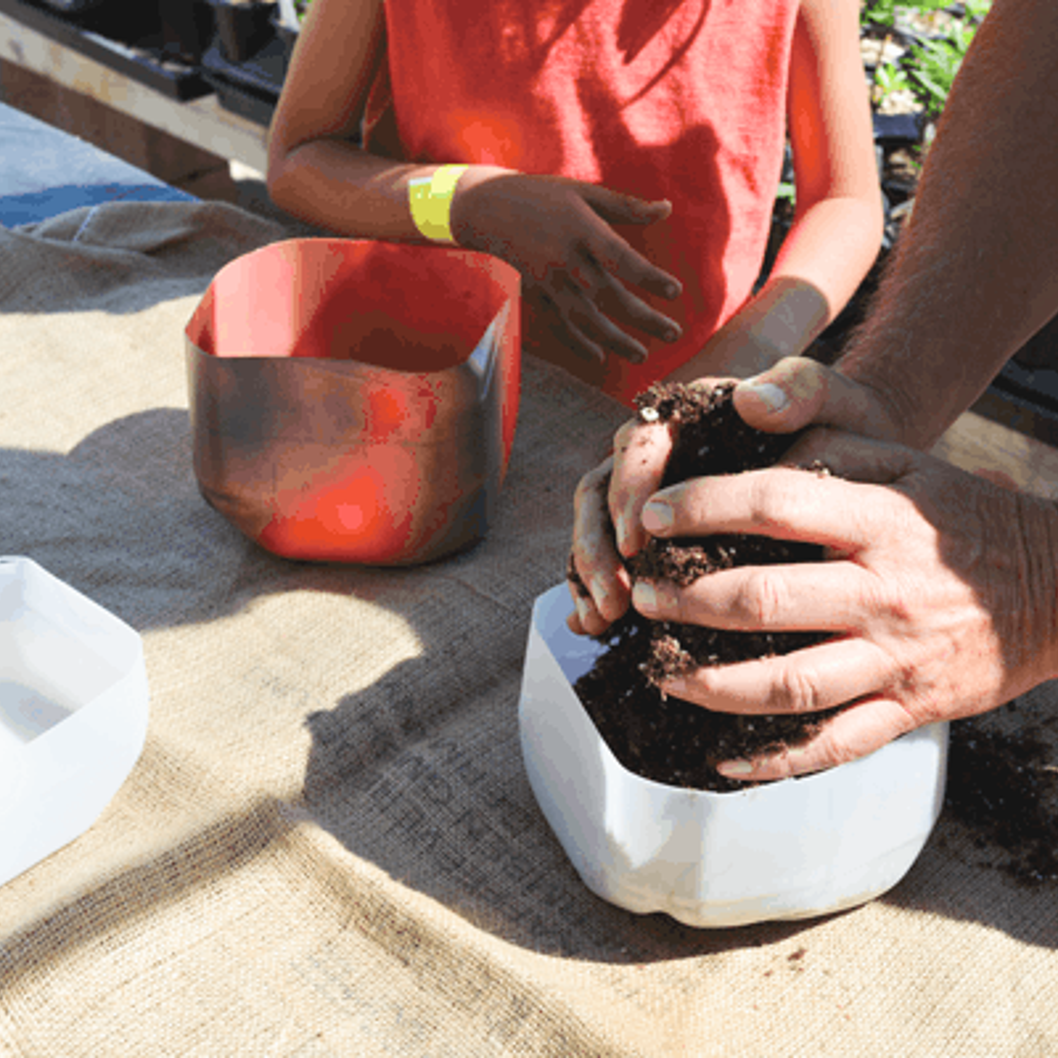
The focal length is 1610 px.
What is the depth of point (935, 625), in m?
0.665
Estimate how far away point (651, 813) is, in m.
0.648
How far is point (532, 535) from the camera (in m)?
0.909
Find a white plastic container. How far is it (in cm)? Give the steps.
Position in the image: (715, 829)
Edge pixels: (525, 749), (905, 866)
Apparent size = √((905 − 525)² + (866 − 749)²) = 398 px
Actual size ≈ 16.5 cm
Depth = focal length × actual size ÷ apparent size = 1610 × 16.5 ÷ 398 = 66.7 cm
